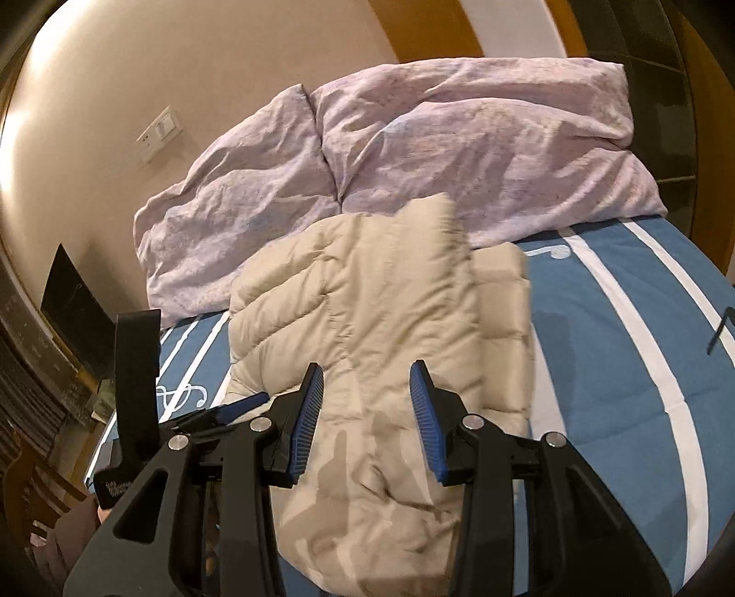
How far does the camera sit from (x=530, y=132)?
27.9 cm

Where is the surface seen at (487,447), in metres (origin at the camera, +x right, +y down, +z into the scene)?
(0.032, 0.039, 0.062)

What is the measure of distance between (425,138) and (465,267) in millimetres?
274

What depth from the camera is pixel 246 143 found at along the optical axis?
42.6 cm

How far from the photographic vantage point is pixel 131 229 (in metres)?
0.69

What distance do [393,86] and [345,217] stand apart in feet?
0.88

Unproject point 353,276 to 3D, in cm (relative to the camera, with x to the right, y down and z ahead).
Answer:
(-0.9, -1.6, 20.1)

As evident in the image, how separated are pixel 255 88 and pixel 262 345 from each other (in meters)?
0.53

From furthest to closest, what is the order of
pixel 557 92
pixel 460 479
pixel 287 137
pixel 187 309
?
pixel 187 309, pixel 287 137, pixel 557 92, pixel 460 479

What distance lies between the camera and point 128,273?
0.81 m

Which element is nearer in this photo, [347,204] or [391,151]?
[391,151]

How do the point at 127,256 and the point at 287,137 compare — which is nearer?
the point at 287,137

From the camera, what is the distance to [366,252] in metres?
0.20

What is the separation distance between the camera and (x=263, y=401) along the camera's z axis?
23.8cm

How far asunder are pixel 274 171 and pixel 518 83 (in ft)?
1.42

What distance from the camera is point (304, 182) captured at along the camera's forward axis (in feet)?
1.51

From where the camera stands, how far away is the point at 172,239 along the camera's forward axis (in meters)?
0.54
